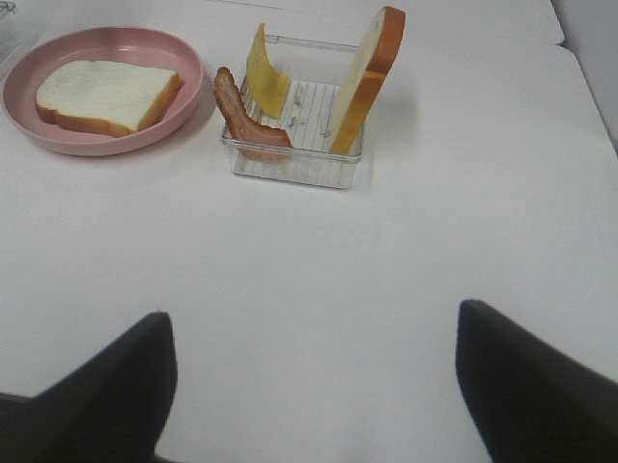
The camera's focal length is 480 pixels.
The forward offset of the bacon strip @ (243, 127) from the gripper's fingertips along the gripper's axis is 0.360m.
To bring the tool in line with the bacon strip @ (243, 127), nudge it left.
